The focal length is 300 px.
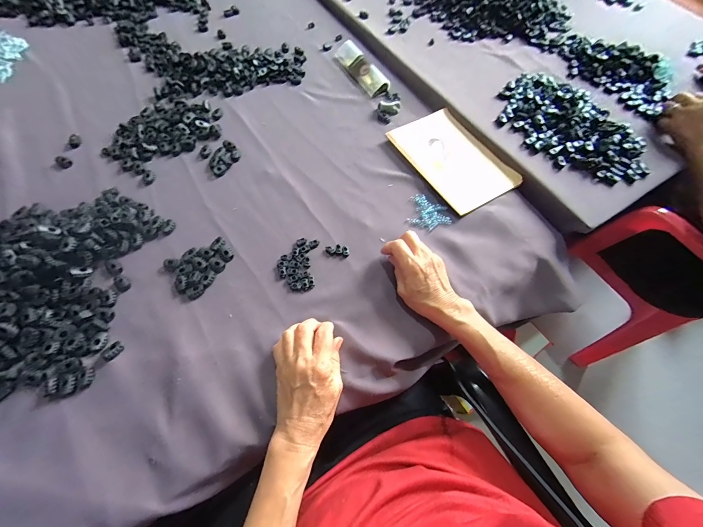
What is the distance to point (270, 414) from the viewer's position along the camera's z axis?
336mm

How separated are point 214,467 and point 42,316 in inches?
10.82

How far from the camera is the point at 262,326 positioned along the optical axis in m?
0.38

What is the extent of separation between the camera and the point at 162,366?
13.68 inches

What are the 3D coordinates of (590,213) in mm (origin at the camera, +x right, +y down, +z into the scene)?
(372, -78, 464)

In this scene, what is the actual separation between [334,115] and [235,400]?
1.686 feet

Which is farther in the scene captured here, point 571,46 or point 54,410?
point 571,46

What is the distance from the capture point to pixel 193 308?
0.39 meters

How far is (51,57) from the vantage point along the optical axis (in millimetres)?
603

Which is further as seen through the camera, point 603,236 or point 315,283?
point 603,236

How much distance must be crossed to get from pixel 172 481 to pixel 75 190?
1.449 ft

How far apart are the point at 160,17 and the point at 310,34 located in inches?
13.66

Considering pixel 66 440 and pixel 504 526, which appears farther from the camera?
pixel 66 440

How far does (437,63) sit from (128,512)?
2.814ft

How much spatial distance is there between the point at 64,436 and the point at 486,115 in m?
0.78

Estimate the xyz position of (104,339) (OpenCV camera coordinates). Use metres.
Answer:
(-0.300, 0.093, 0.362)

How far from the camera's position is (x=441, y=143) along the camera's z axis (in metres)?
0.55

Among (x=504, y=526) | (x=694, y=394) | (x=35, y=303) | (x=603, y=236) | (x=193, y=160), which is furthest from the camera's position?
(x=694, y=394)

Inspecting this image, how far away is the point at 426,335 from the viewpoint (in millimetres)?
395

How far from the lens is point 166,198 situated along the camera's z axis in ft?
1.53

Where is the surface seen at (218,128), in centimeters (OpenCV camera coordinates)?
(-23.8, -24.1, 53.3)

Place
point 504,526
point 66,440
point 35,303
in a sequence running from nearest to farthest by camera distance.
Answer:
point 504,526, point 66,440, point 35,303

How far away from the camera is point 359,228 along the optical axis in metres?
0.47
